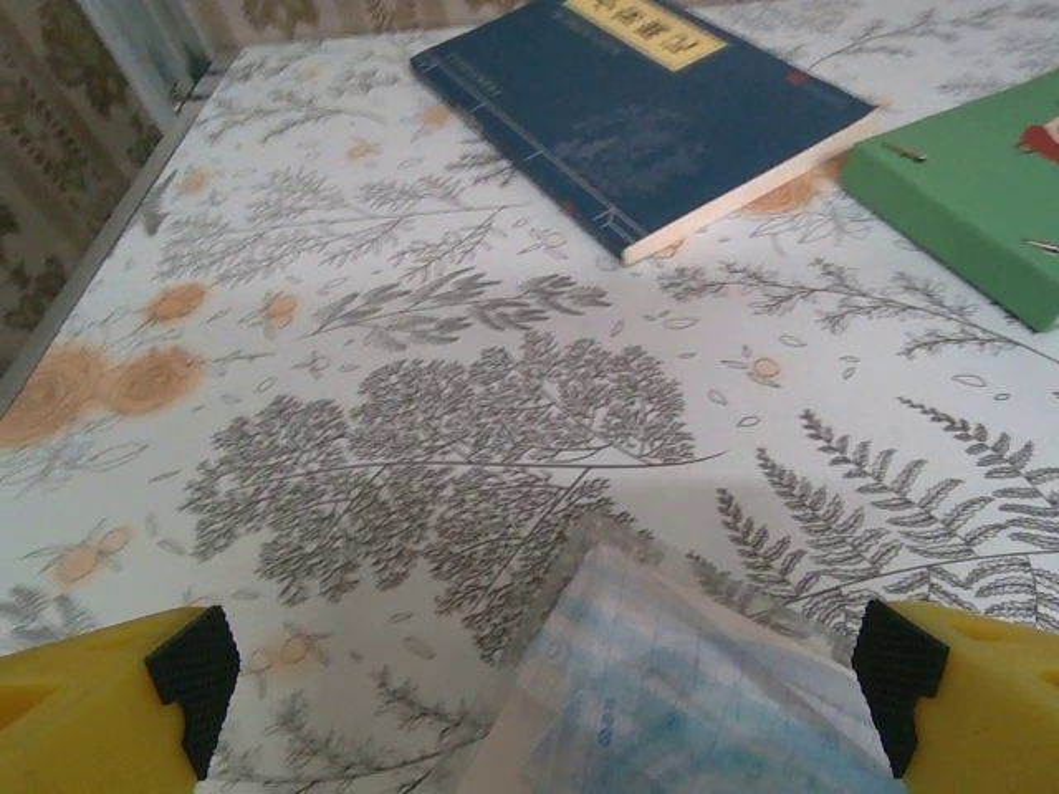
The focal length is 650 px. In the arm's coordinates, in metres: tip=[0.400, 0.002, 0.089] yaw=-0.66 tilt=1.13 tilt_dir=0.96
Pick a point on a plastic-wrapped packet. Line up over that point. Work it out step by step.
Plastic-wrapped packet: pixel (680, 703)
Spot straight below the gripper: (576, 731)
Offset right in the image ≈ 0.024 m
Offset up in the image ≈ 0.005 m
Image right, in the arm's axes = (cos(yaw), sin(yaw)) = (cos(-0.66), sin(-0.66)) = (0.790, -0.613)
Image up, in the arm's axes = (-sin(yaw), cos(yaw)) = (0.613, 0.790)
Move = offset right × image right + offset up × image up = 0.024 × (0.790, -0.613) + 0.005 × (0.613, 0.790) = (0.022, -0.011) m
Target = tip + move = (0.400, 0.002) + (0.022, -0.011) = (0.422, -0.009) m
Distance to move = √(0.022² + (-0.011)²) = 0.025 m
Lined up to begin with (within 0.02 m)? 0.025 ≥ 0.02, so no
